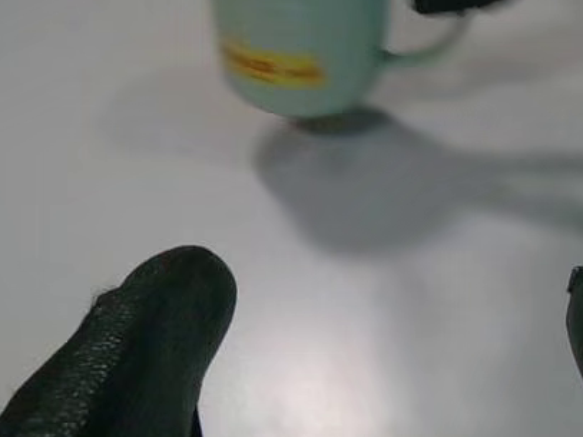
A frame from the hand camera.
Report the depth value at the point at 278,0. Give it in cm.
22.2 cm.
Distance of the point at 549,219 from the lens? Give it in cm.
25.4 cm.
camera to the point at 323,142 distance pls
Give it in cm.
30.4 cm.
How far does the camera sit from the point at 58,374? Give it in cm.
6.7 cm.
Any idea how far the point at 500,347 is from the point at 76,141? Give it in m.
0.247 m.
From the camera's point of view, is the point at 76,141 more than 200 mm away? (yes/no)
Yes.
